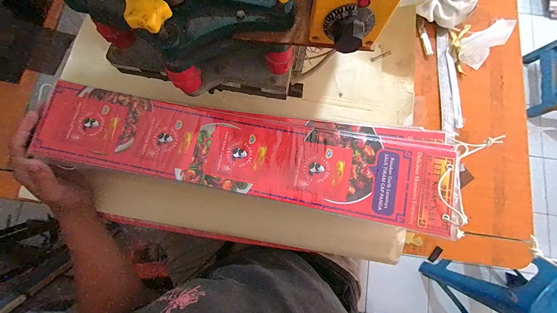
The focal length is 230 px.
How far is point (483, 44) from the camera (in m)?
0.423
